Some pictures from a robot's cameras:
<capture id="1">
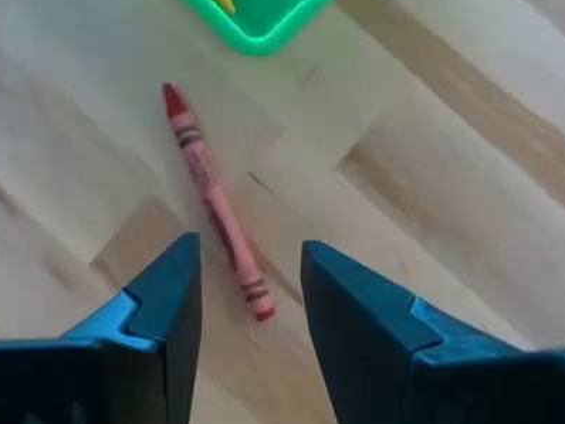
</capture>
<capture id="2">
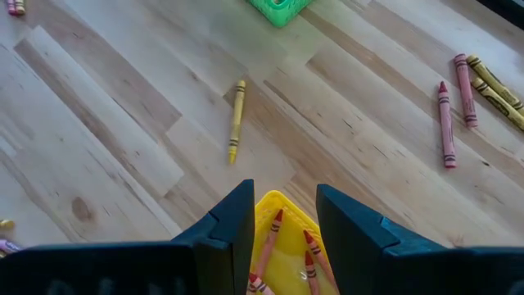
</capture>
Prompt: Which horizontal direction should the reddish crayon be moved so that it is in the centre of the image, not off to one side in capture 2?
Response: Left

